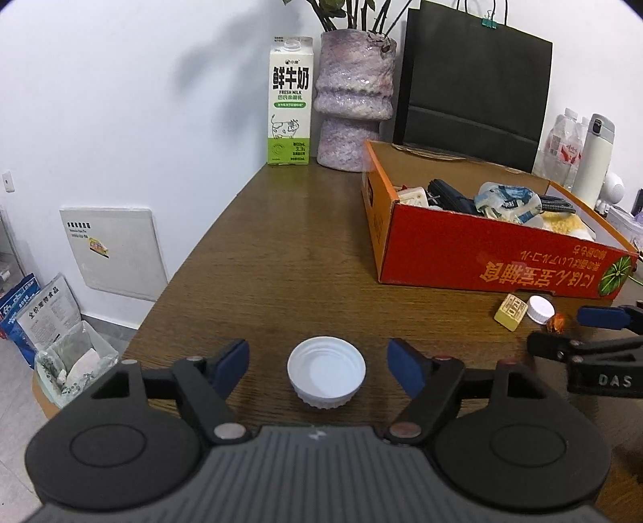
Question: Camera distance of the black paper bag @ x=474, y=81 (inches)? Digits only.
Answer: 14.5

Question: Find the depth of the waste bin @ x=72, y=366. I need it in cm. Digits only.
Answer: 62.8

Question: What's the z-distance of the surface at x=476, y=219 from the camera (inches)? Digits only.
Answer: 7.6

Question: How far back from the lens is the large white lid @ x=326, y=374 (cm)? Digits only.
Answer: 14.8

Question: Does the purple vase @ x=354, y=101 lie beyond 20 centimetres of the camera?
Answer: Yes.

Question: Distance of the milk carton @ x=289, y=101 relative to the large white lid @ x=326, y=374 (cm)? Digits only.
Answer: 43.9

